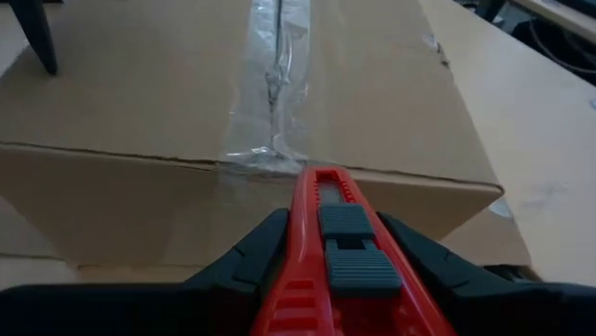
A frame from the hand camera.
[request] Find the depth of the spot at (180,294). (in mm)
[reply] 35 millimetres from the camera.
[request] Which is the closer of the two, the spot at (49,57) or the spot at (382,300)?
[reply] Pretty sure it's the spot at (382,300).
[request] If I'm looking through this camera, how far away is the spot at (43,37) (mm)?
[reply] Approximately 162 millimetres.
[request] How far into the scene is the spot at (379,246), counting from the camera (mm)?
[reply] Roughly 76 millimetres.
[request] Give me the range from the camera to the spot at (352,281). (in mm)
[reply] About 62 millimetres from the camera.
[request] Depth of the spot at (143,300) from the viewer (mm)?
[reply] Somewhere near 35 millimetres.
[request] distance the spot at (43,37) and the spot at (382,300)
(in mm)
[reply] Approximately 203 millimetres.
